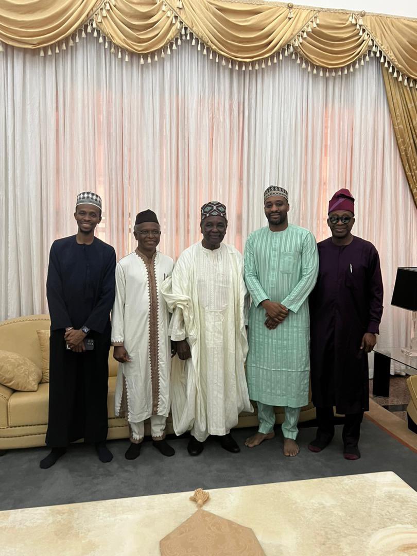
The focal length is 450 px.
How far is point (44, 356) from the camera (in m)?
3.186
